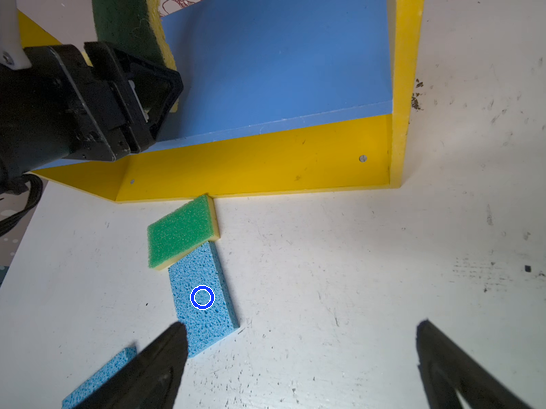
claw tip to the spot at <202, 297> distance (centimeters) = 25.6
